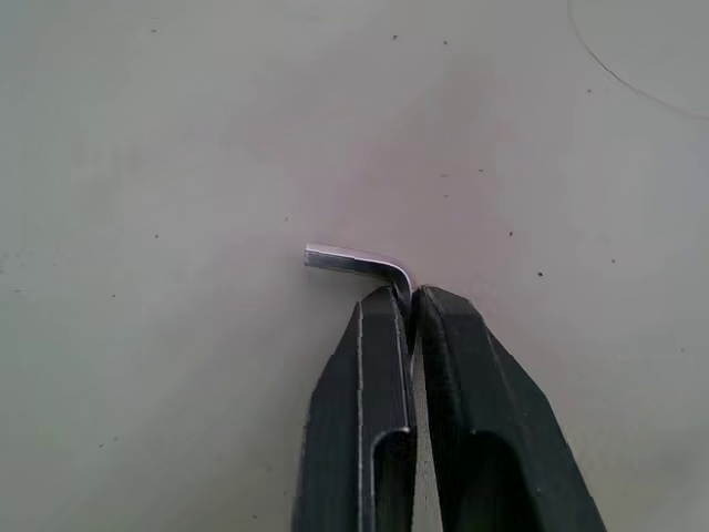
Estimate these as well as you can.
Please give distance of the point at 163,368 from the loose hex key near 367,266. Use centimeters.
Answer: 5.4 centimeters
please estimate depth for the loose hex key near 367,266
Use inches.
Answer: 4.2 inches
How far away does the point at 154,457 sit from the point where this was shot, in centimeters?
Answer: 9.8 centimeters
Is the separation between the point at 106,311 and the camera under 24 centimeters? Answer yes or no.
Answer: Yes
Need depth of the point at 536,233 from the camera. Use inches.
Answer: 4.4 inches
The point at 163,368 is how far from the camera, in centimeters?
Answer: 10.3 centimeters
